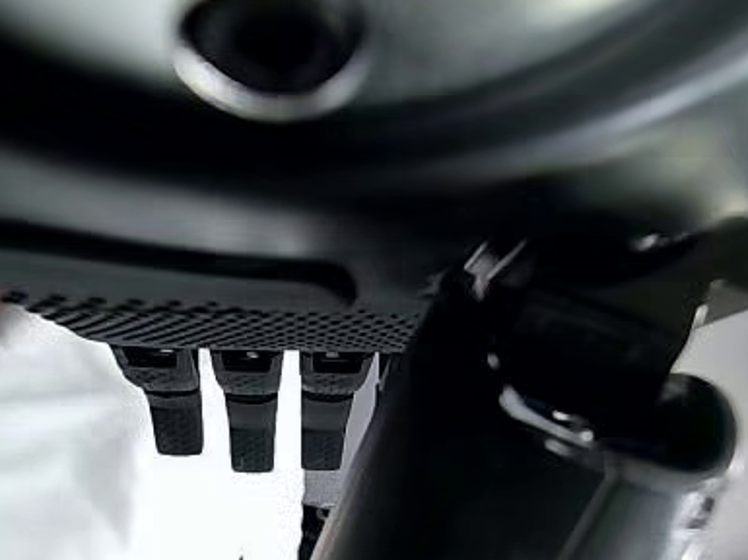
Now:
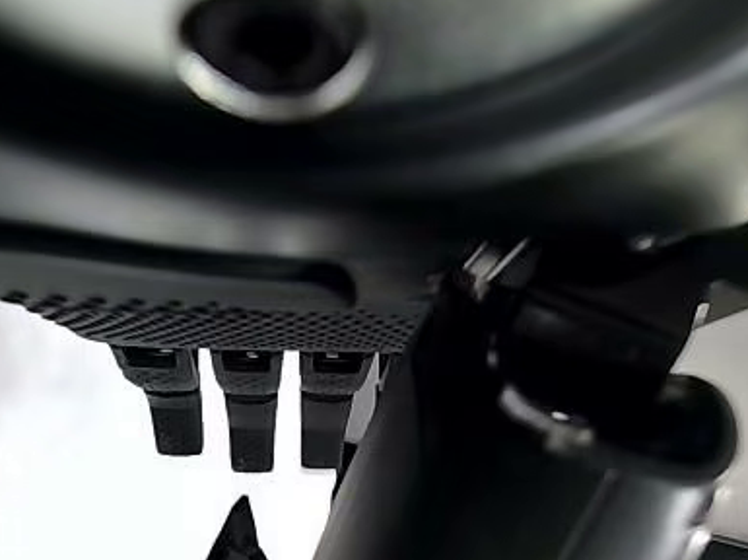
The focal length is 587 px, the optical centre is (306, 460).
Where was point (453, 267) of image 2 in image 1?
on the gripper
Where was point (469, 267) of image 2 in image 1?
on the gripper
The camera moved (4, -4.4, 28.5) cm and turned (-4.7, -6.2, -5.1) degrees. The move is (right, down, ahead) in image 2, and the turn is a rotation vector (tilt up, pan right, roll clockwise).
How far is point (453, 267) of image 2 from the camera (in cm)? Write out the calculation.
Same point in image 1: it moves with the camera, so can't triangulate
Depth: about 6.2 cm
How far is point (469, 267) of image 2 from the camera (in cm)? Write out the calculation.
Same point in image 1: it moves with the camera, so can't triangulate
Depth: about 6.2 cm
